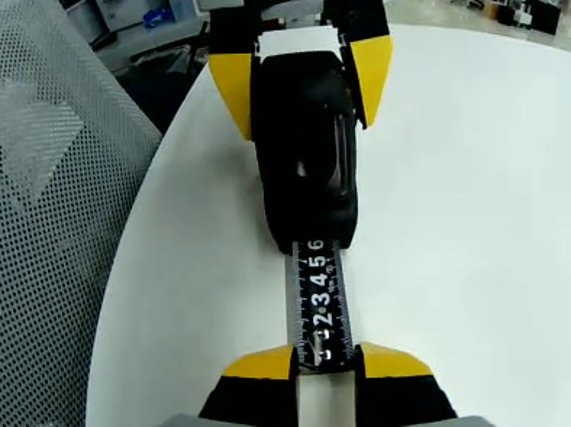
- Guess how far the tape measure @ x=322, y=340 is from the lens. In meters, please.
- 0.114 m
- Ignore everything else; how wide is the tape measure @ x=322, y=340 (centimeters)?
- 2.4 cm
